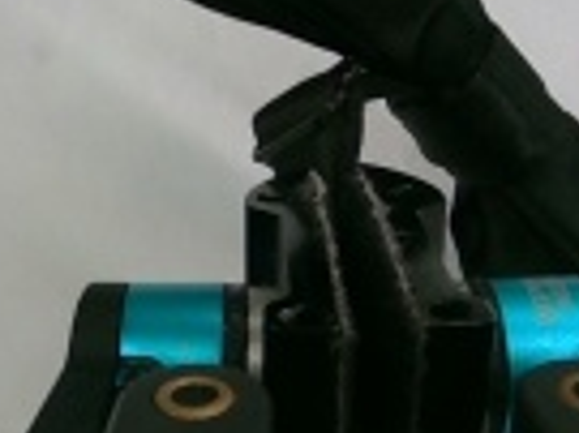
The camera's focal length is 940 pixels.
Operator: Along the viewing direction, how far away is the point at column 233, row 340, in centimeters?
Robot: 8.7
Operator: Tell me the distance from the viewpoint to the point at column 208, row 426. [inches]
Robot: 2.6
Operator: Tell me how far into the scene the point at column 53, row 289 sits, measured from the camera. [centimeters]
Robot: 17.1
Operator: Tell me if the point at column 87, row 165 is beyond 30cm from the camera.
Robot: No.
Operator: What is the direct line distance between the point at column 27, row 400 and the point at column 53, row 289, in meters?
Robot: 0.022
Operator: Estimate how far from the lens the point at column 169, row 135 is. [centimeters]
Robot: 19.0
